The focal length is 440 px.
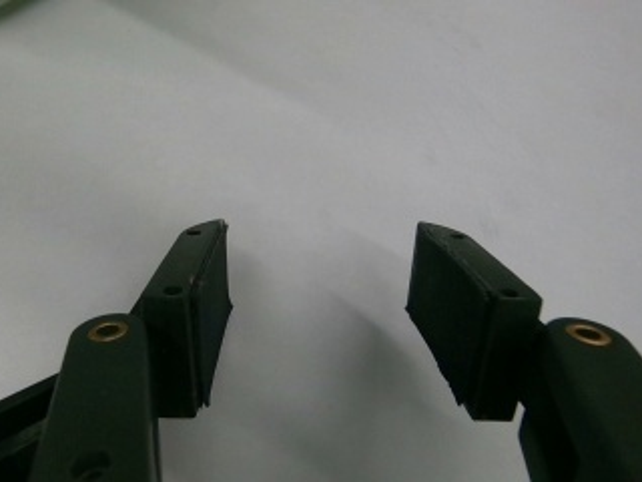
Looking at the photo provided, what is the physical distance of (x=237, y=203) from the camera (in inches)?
4.86

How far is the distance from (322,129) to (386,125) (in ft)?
0.087

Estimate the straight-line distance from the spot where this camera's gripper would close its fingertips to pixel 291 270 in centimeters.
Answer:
0.8

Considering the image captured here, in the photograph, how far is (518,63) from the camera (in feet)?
0.715

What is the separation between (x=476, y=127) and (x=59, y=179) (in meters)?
0.151

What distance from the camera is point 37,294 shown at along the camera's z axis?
93 millimetres

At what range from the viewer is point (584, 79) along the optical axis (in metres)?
0.229

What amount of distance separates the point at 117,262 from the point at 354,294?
6.2 centimetres

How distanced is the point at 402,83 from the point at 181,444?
15.4 centimetres

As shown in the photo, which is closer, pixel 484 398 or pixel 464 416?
pixel 484 398

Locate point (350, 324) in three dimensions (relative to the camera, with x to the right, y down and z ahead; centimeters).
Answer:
(0.7, 2.2, 11.5)

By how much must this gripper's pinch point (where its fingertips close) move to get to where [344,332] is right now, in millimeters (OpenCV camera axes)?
(7, 17, 0)

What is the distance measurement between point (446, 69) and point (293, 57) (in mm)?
71

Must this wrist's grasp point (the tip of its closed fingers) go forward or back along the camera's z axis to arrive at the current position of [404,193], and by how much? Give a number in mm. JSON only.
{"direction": "forward", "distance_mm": 34}

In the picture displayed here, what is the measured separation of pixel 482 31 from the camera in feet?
0.740

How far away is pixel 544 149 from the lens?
0.607 ft

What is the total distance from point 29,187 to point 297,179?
7.4cm

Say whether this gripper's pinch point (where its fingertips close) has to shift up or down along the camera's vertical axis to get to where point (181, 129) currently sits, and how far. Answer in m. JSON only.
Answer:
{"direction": "up", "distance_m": 0.041}

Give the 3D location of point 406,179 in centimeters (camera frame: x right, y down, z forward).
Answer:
(2.8, -2.1, 15.0)

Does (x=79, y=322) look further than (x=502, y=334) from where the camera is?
Yes

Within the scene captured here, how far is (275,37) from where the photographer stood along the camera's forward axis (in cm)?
17.1

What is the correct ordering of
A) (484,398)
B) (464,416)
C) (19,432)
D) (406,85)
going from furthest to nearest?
1. (406,85)
2. (464,416)
3. (484,398)
4. (19,432)

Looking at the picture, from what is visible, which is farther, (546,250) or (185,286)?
(546,250)

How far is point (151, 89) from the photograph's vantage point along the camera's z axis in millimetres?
136

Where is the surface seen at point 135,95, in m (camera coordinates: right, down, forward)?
(-0.059, -0.046, 0.133)

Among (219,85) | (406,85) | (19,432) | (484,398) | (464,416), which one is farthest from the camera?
(406,85)

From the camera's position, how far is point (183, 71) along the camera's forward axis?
0.476 ft
